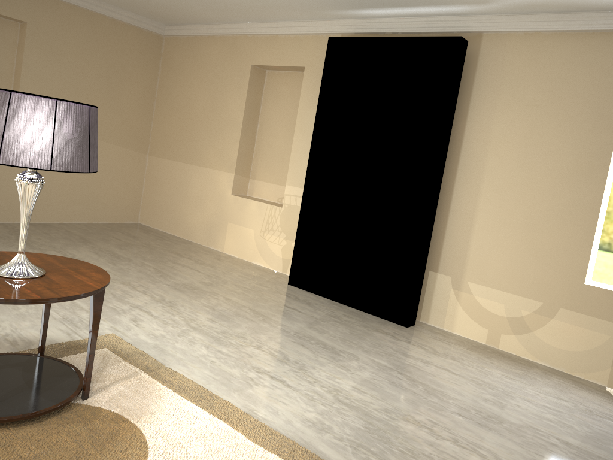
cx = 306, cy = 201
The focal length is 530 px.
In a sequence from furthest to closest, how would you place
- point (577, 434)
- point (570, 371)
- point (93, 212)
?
point (93, 212)
point (570, 371)
point (577, 434)

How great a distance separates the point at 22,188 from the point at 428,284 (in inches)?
119

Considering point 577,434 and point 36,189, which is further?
point 577,434

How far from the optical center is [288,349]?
3109mm

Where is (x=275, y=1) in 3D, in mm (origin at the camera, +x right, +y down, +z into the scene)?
(-259, -1680, 4453)

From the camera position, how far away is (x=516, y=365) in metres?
3.51

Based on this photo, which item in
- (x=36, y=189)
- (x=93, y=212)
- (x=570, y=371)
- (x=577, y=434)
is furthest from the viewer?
(x=93, y=212)

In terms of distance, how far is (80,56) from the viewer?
18.0 ft

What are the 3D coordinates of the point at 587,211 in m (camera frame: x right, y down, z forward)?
(1.84, 0.06, 3.47)

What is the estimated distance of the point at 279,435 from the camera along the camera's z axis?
2130 mm

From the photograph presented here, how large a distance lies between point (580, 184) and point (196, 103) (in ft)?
13.0

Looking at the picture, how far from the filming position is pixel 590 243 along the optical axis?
3.45 m

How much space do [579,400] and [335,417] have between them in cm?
161

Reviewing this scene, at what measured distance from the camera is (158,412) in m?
2.15

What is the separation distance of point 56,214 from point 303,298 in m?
3.01

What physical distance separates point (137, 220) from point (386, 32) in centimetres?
375

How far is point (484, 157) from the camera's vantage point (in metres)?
3.89

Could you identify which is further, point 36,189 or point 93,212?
point 93,212

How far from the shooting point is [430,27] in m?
4.14

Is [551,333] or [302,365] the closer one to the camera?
[302,365]

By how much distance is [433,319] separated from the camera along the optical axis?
4.09m

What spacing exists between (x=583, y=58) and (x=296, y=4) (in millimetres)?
2251

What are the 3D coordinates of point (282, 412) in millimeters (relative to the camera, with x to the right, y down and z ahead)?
(-104, 933, 2342)
